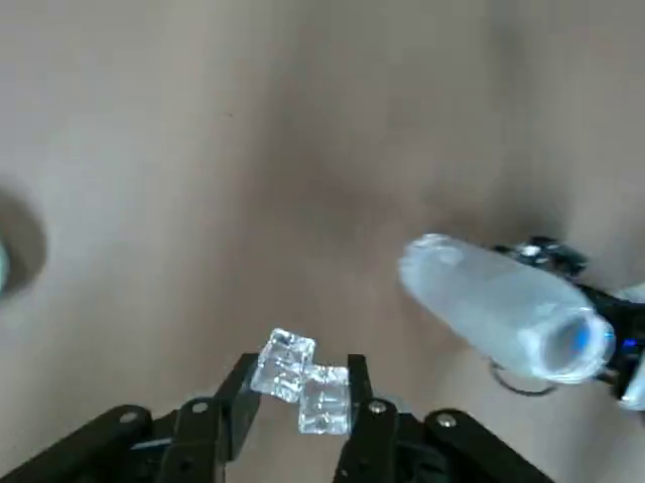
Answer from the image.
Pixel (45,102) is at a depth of 38.8 centimeters.
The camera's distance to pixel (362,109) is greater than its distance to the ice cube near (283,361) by 30.4 centimeters.
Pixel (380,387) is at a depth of 52.4 centimeters.
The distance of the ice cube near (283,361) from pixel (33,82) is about 41.5 centimeters.
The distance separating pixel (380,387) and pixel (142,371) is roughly 30.0 centimeters.
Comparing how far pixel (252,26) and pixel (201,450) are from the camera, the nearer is pixel (201,450).
